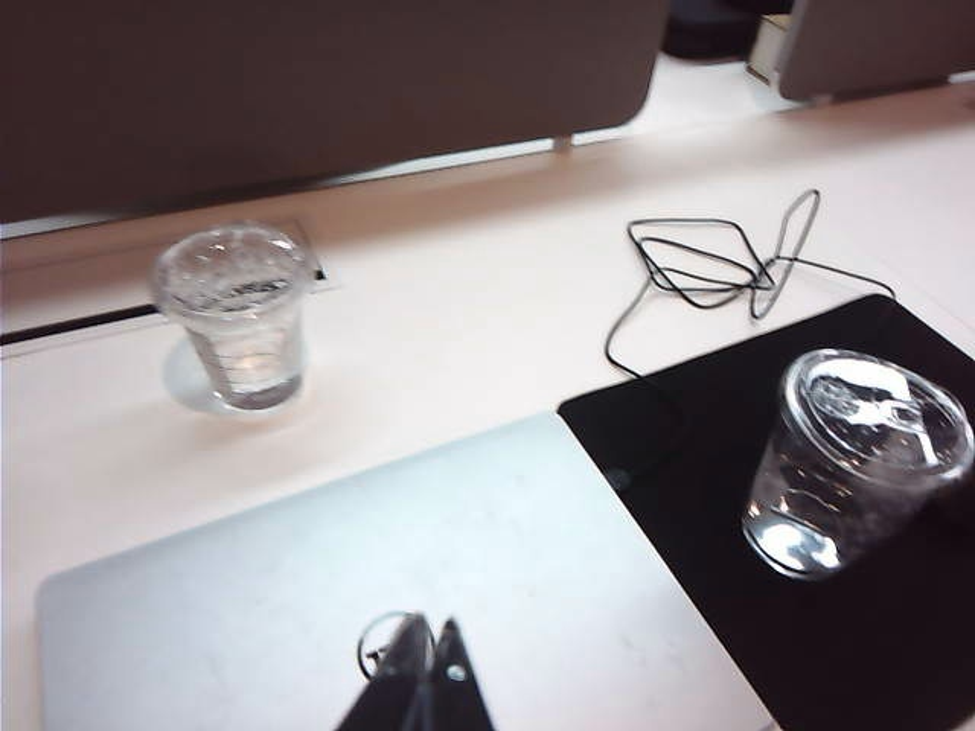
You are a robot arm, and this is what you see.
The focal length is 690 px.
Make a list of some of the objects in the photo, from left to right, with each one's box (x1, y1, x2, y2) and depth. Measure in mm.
1. dark desk divider panel: [0, 0, 666, 222], 551 mm
2. silver laptop: [38, 414, 769, 731], 385 mm
3. clear plastic cup: [152, 222, 314, 410], 424 mm
4. black mat: [559, 295, 975, 731], 405 mm
5. black cable: [603, 189, 896, 478], 652 mm
6. clear plastic cup: [742, 349, 975, 579], 354 mm
7. dark desk divider panel: [777, 0, 975, 99], 868 mm

